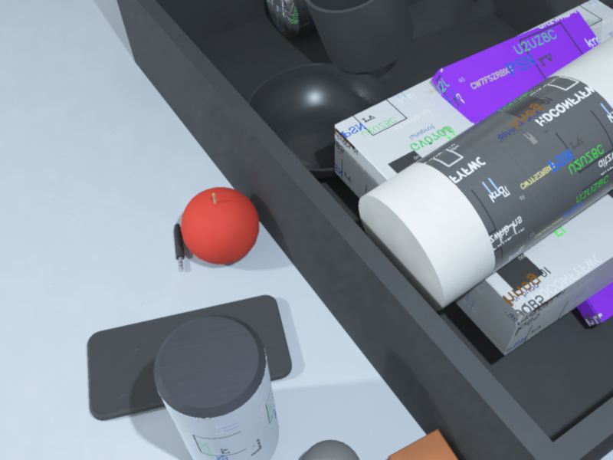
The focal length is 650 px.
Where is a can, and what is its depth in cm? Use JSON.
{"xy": [218, 389], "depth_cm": 37.0}
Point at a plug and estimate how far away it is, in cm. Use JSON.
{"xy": [178, 245], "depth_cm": 57.6}
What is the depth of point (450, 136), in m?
0.515
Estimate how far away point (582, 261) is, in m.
0.441
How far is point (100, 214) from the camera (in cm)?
61.0
